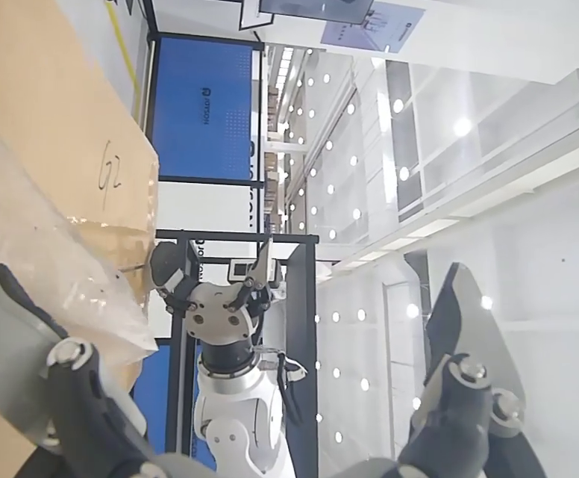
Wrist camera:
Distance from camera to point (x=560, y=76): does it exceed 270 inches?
No.
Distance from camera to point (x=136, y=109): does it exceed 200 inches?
No.
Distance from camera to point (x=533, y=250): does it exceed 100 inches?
Yes.
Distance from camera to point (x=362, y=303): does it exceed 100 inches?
Yes.
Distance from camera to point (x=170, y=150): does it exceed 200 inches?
No.
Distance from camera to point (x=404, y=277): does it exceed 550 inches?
No.
